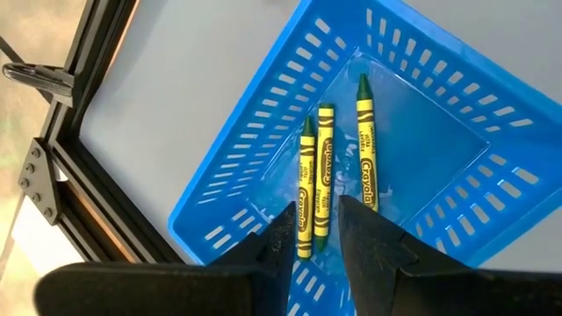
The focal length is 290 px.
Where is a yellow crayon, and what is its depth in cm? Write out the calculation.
Pixel: (325, 144)
Edge pixels: (320, 250), (326, 104)
Size in the image = √((326 − 320)² + (250 − 104)²) = 146 px
Physical size ≈ 9.0 cm
Depth = focal length × physical size ÷ size in the image = 290 × 9.0 ÷ 146 = 17.9 cm
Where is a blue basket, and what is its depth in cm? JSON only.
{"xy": [469, 131], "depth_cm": 14.1}
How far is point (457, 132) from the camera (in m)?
0.143
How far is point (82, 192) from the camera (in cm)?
24.4
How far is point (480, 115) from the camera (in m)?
0.120
